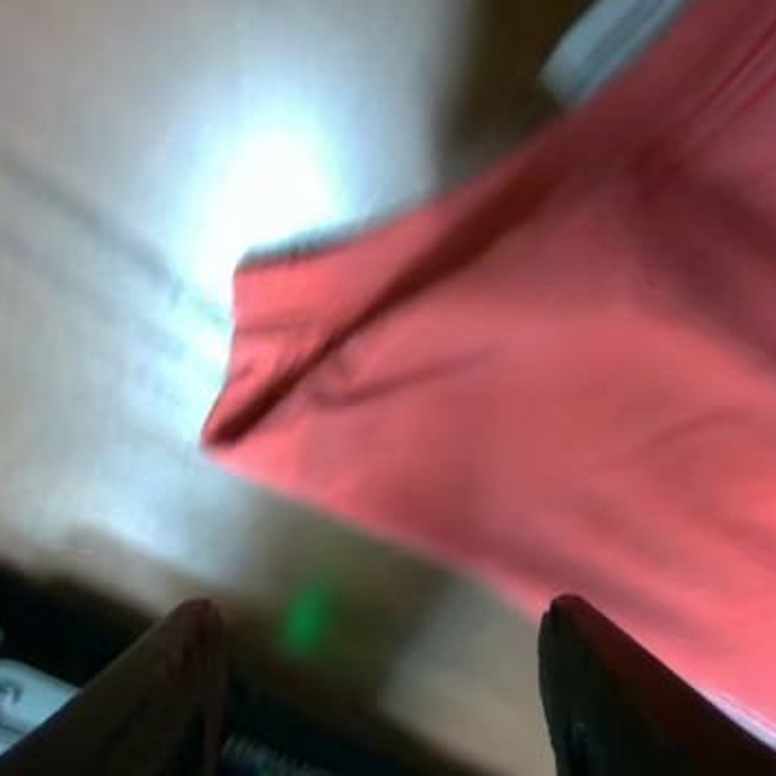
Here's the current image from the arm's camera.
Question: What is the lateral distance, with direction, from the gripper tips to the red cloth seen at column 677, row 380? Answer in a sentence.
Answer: The horizontal offset in the image from the tool tip to the red cloth is 2.8 inches right.

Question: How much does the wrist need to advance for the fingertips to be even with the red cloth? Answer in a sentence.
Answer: The along-axis distance from the fingertips to the red cloth works out to 3.3 inches.

